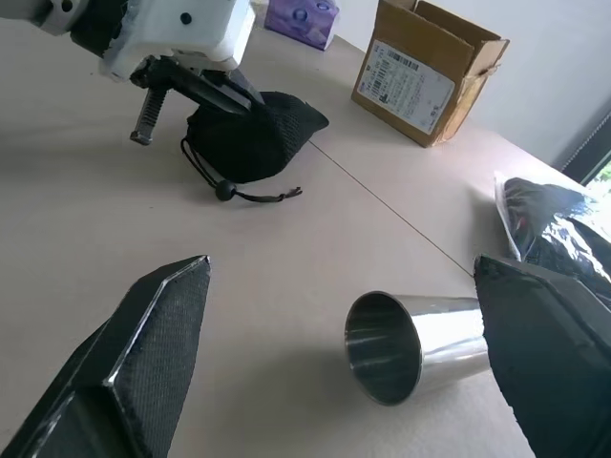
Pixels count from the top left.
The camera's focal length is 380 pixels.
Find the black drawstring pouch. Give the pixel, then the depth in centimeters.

column 250, row 134, 29.0 centimeters

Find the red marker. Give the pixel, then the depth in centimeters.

No red marker in view, so I can't say.

